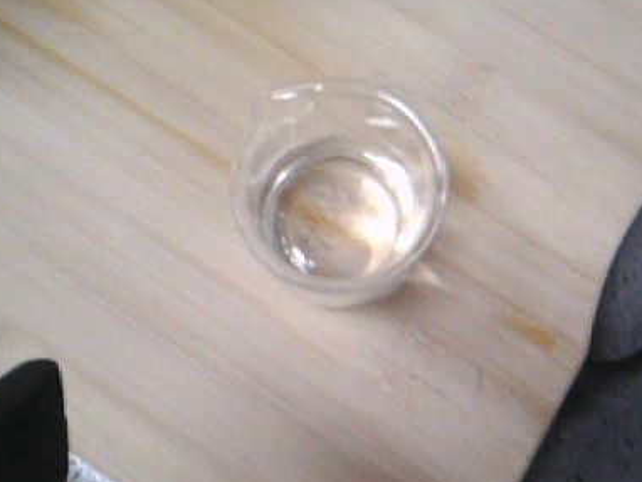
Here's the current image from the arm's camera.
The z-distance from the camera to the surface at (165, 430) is 23 centimeters.
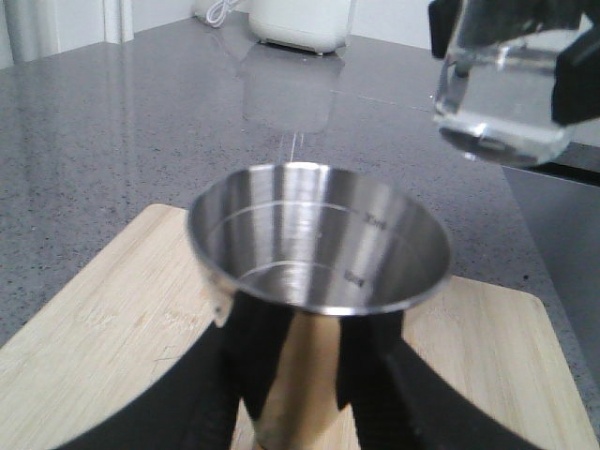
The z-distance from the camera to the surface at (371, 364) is 9 centimeters.
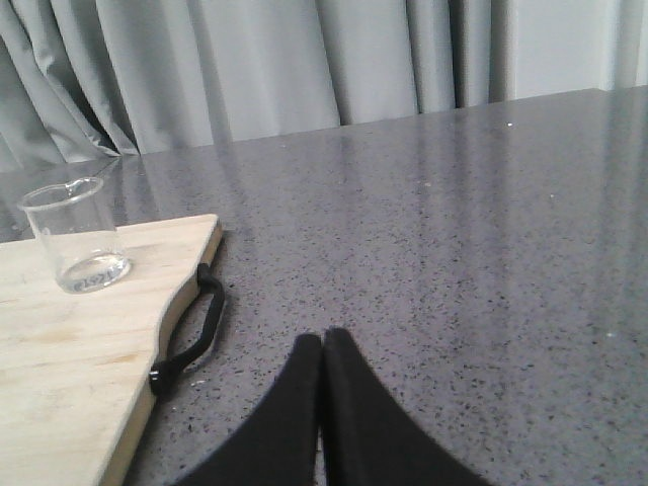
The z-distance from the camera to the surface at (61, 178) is 65 centimeters.
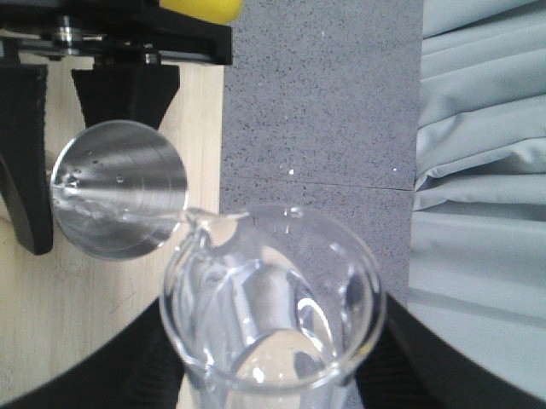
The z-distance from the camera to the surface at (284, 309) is 13 centimeters.
